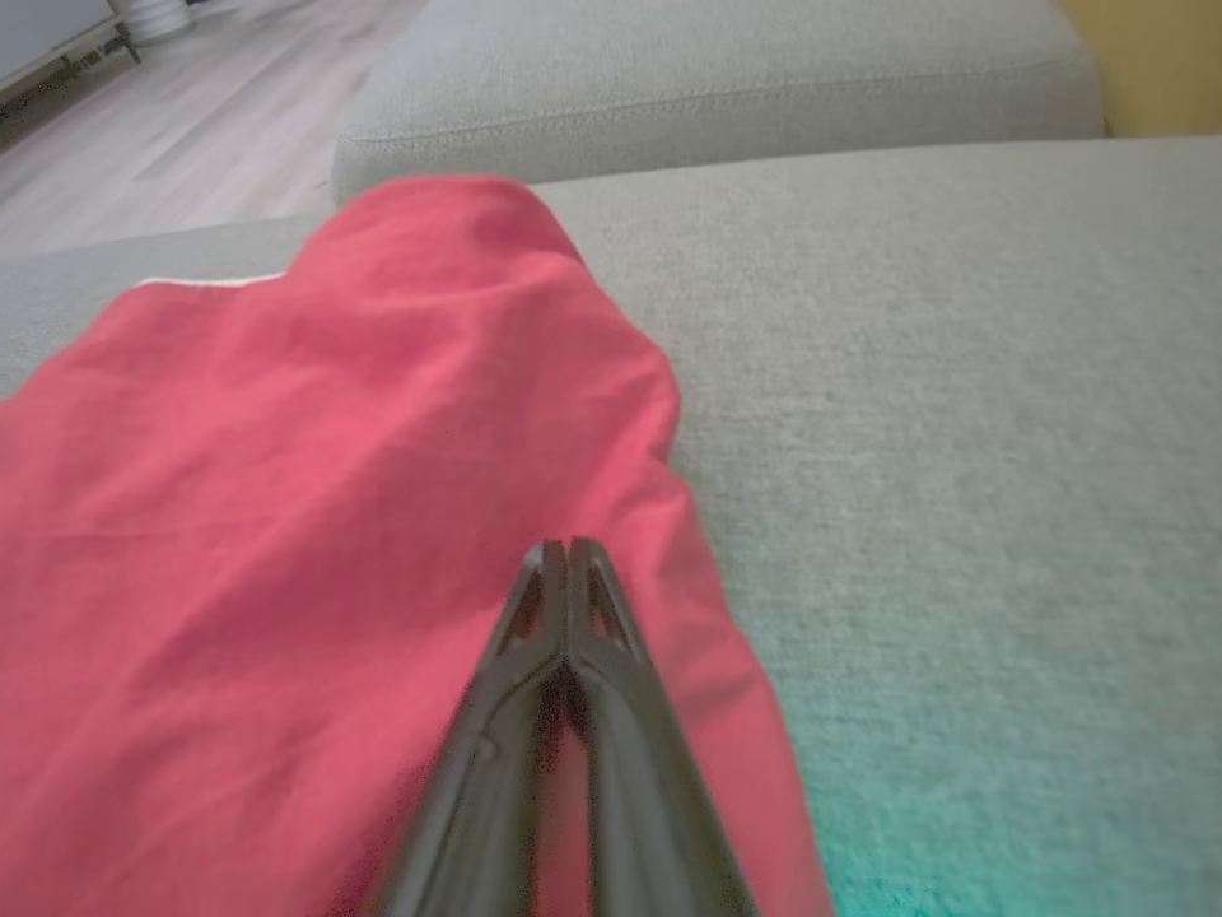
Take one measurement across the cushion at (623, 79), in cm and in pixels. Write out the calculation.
True span ≈ 50.4 cm
Edges: (354, 102), (1079, 41)
Apparent span = √((1079 - 354)² + (102 - 41)²) = 728 px
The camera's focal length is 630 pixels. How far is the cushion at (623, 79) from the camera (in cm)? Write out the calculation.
Distance = focal length · true span / apparent span = 630 · 50.4 / 728 = 43.6 cm
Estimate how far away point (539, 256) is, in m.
0.12
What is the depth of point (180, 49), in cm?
235.7
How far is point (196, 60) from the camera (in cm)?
216.9
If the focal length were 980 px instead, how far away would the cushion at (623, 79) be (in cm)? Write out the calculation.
Distance = focal length · true span / apparent span = 980 · 50.4 / 728 = 67.8 cm
